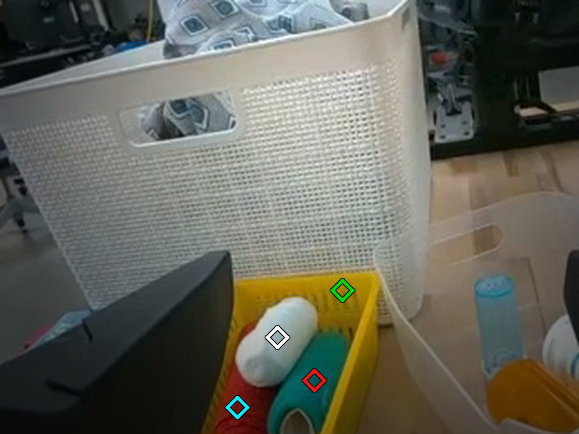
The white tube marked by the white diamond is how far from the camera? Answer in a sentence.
The z-distance from the camera to the white tube marked by the white diamond is 33.8 centimeters.
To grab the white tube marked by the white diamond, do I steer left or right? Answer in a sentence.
Horizontally, the white tube marked by the white diamond is offset from the gripper to the left.
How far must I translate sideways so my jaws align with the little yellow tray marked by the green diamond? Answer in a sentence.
The lateral offset of the little yellow tray marked by the green diamond from the gripper fingertips is 1.5 centimeters to the left.
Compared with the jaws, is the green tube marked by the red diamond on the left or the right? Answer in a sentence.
To line up with the green tube marked by the red diamond, the gripper must shift left.
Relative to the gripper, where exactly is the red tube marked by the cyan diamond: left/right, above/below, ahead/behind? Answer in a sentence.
The arm brings its fingertips to the red tube marked by the cyan diamond by translating the gripper 7.2 centimeters to the left, 17.8 centimeters down and 16.2 centimeters forward.
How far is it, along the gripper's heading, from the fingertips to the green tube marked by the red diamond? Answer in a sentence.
Counting only the direction the gripper points, the green tube marked by the red diamond is ahead of the jaw tips by 16.3 centimeters.
